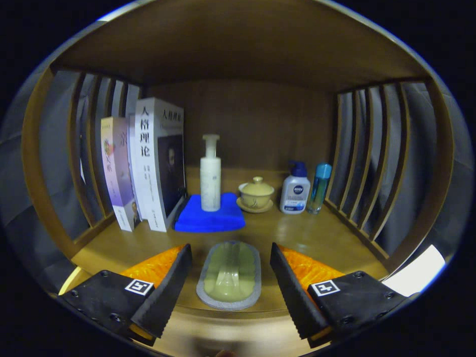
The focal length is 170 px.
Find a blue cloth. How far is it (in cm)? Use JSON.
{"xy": [197, 220], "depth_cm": 29.5}
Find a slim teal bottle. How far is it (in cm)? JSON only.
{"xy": [322, 173], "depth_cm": 32.6}
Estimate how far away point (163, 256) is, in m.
0.114
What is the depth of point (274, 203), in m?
0.421
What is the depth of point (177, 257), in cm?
11.5
